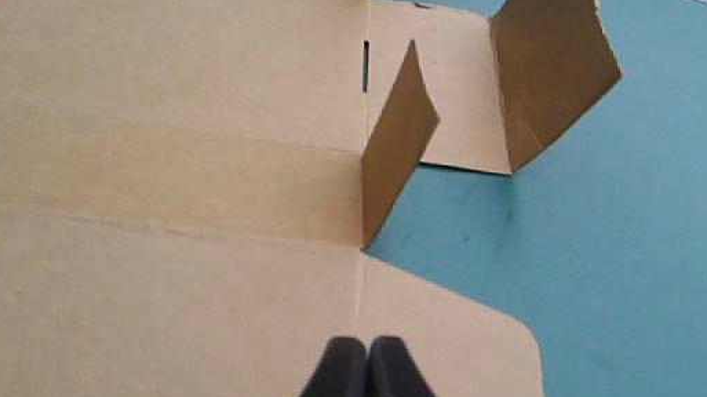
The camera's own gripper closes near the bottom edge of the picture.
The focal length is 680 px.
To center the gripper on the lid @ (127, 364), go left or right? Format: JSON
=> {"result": "left"}
